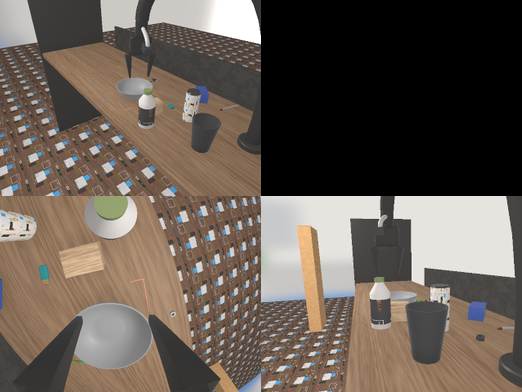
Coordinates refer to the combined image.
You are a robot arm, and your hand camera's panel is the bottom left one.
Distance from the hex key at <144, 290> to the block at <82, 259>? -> 149 millimeters.
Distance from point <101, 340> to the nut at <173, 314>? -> 188 millimeters.
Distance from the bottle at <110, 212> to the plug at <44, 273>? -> 219 millimeters.
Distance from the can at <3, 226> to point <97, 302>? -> 234 millimeters.
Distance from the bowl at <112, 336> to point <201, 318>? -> 1301 millimeters.
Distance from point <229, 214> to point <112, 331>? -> 1501 millimeters.
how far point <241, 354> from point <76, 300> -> 2816 millimeters.
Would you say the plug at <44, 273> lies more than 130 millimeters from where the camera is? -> Yes.
